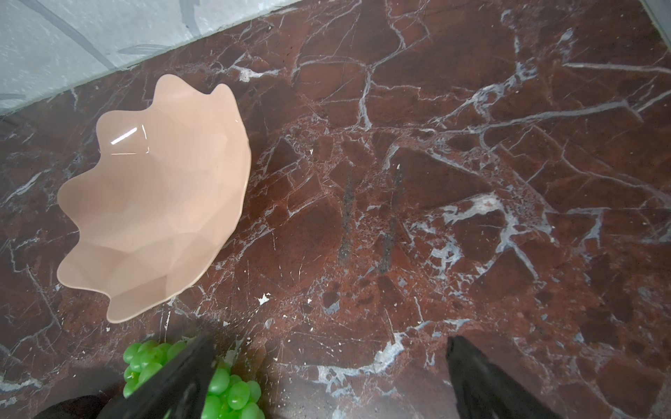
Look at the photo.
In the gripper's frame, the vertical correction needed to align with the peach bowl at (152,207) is 4.9 centimeters down.
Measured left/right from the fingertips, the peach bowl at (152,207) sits 23.8 centimeters left.
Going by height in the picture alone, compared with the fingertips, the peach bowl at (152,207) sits higher.
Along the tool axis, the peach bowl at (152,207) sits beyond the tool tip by 21.9 centimeters.
